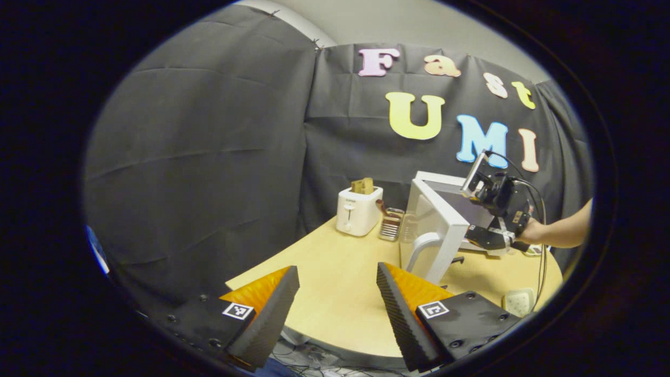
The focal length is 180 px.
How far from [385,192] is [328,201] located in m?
0.366

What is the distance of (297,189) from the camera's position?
3.347 ft

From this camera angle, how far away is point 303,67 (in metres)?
0.816

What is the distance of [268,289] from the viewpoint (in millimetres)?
93

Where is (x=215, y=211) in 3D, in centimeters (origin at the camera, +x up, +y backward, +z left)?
(-10.7, -58.2, 50.0)

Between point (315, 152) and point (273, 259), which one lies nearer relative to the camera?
point (273, 259)

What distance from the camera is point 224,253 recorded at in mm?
622

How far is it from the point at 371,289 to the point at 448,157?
905 millimetres

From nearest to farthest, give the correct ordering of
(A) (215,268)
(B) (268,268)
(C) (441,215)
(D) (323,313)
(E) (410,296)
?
(E) (410,296) < (C) (441,215) < (D) (323,313) < (B) (268,268) < (A) (215,268)

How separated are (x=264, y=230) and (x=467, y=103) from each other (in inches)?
58.06

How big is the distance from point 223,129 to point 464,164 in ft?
4.128

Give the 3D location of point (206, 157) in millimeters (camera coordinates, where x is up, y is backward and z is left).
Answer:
(141, -518, 497)

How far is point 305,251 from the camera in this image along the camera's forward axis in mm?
520

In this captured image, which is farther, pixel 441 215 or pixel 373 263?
pixel 373 263

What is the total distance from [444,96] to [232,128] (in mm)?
1168

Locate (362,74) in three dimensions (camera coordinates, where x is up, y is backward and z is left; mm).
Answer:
(875, -906, -181)

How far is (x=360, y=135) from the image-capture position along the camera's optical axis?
0.967 m

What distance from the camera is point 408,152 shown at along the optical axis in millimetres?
912

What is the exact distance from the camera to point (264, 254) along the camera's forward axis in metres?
0.842

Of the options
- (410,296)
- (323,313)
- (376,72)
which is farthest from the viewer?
(376,72)

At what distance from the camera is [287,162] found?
91.1 cm

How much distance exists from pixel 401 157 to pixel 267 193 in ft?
2.536

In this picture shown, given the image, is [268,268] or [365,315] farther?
[268,268]
